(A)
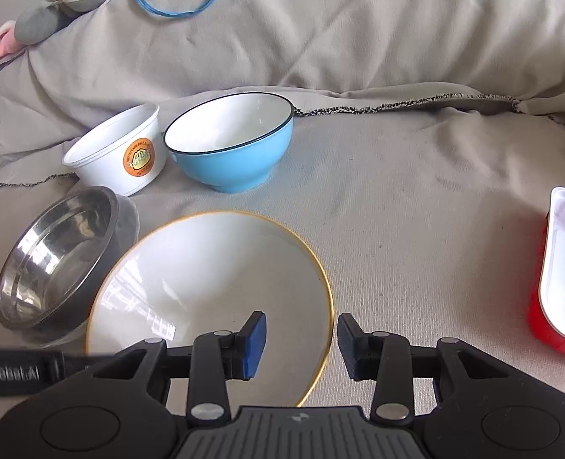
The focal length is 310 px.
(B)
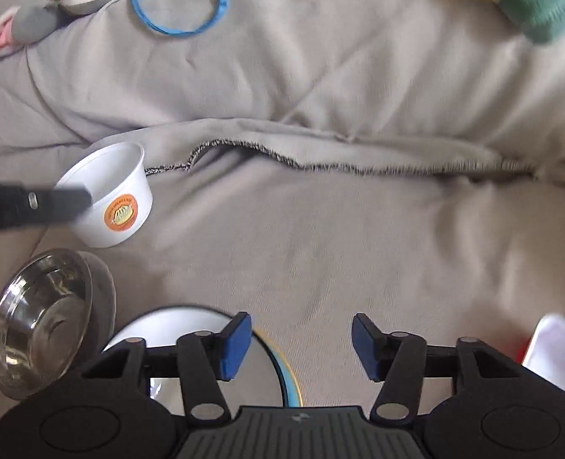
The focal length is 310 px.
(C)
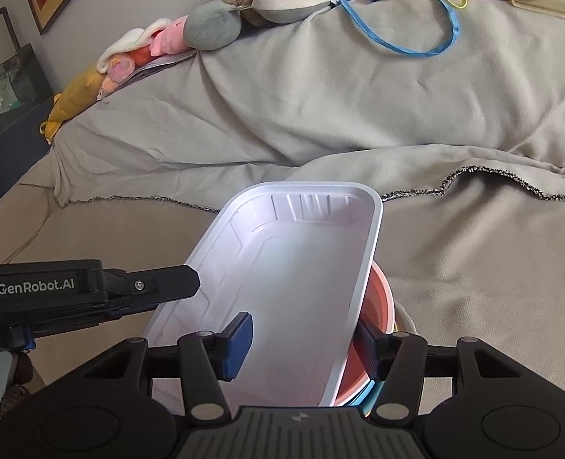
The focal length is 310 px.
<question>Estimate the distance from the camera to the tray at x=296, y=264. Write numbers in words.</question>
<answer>eight inches</answer>
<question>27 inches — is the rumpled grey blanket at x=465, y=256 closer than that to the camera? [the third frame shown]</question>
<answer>yes</answer>
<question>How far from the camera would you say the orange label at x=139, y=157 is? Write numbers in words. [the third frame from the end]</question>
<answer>fourteen inches</answer>
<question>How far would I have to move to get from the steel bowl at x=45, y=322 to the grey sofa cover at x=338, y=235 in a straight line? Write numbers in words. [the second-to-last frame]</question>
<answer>fourteen inches</answer>
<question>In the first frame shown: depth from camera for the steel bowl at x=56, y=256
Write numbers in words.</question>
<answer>eleven inches</answer>
